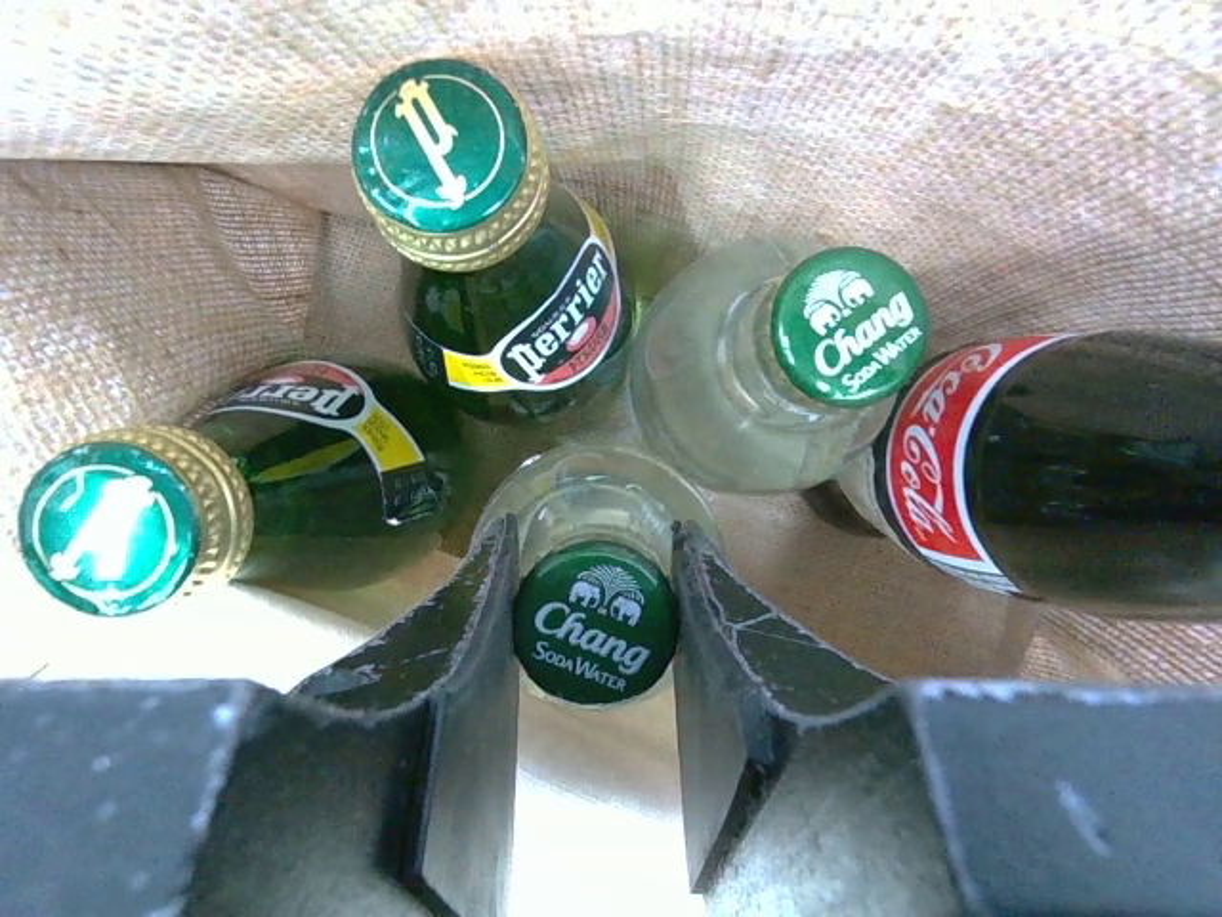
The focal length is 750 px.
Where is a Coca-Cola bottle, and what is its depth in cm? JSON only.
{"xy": [1045, 467], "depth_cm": 13.2}
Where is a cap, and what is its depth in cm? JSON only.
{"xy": [138, 516], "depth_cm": 10.2}
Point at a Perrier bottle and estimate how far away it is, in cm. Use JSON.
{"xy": [312, 482], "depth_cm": 14.9}
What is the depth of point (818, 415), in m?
0.149
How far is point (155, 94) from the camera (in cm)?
9.5
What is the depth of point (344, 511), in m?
0.157
